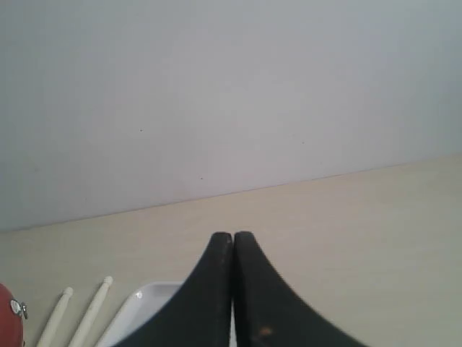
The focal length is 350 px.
Q1. If I want the fingers aimed exactly at the white tray seen at (148, 299), how do I shift them without going forward in mm?
A1. left 102 mm, then down 252 mm

Q2. Along the approach direction, how far is the white tray seen at (148, 299) past the fingertips in mm?
A2. approximately 266 mm

